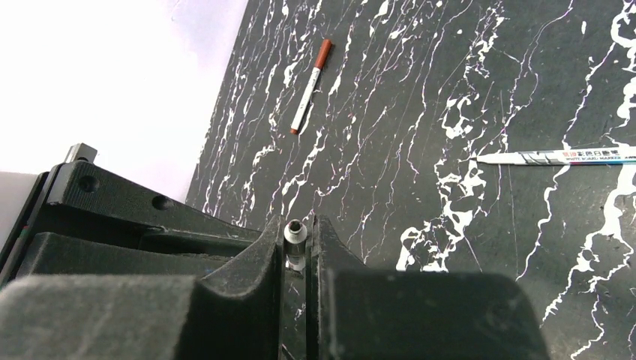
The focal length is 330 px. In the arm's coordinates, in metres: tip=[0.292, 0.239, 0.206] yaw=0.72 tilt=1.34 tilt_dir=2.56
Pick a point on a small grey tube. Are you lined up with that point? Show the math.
Small grey tube: pixel (294, 232)
Going straight down, the gripper lands at: (472, 253)
Offset right in the image ≈ 0.012 m, after correcting for the viewing angle (in raw pixels, the point is left of the landing spot)
Offset up in the image ≈ -0.009 m, after correcting for the viewing angle (in raw pixels, the point is above the landing spot)
Image right, in the arm's axes = (cos(yaw), sin(yaw)) = (cos(0.72), sin(0.72)) = (0.752, 0.659)
Image up, in the arm's axes = (-sin(yaw), cos(yaw)) = (-0.659, 0.752)
Move = offset right * image right + offset up * image up = 0.012 * (0.752, 0.659) + (-0.009) * (-0.659, 0.752) = (0.015, 0.001) m
Goal = tip + move = (0.292, 0.239) + (0.015, 0.001) = (0.307, 0.240) m
Distance to move = sqrt(0.015^2 + 0.001^2) = 0.015 m
Lined up (within 0.02 m)? 0.015 < 0.02, so yes
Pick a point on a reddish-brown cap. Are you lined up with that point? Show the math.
Reddish-brown cap: pixel (323, 51)
Going straight down, the gripper lands at: (472, 253)
Offset right in the image ≈ -0.149 m
Offset up in the image ≈ 0.296 m
Image right, in the arm's axes = (cos(yaw), sin(yaw)) = (cos(0.72), sin(0.72)) = (0.752, 0.659)
Image up, in the arm's axes = (-sin(yaw), cos(yaw)) = (-0.659, 0.752)
Move = offset right * image right + offset up * image up = -0.149 * (0.752, 0.659) + 0.296 * (-0.659, 0.752) = (-0.307, 0.124) m
Goal = tip + move = (0.292, 0.239) + (-0.307, 0.124) = (-0.015, 0.363) m
Distance to move = sqrt((-0.307)^2 + 0.124^2) = 0.331 m
Lined up (within 0.02 m)? 0.331 >= 0.02, so no
